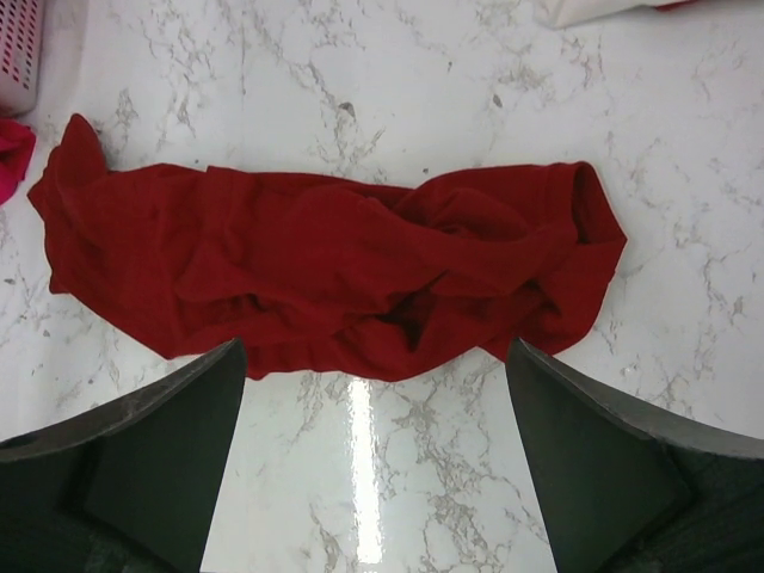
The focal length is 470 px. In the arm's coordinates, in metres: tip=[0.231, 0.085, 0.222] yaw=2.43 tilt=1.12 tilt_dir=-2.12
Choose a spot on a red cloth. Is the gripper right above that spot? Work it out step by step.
Red cloth: at (373, 281)
Where the gripper would land: (466, 376)
Gap right in the picture: about -0.059 m
Gap up in the picture: about 0.067 m
Picture right, in the arm's axes = (cos(yaw), sin(yaw)) = (cos(2.43), sin(2.43)) = (-0.757, 0.653)
Picture up, in the arm's axes = (-sin(yaw), cos(yaw)) = (-0.653, -0.757)
Move = gap right * picture right + gap up * picture up = -0.059 * (-0.757, 0.653) + 0.067 * (-0.653, -0.757) = (0.001, -0.089) m
Target = tip + move = (0.231, 0.085) + (0.001, -0.089) = (0.232, -0.004) m
Distance to move = sqrt(0.001^2 + (-0.089)^2) = 0.089 m
Lined up (within 0.02 m)? 0.089 >= 0.02, so no
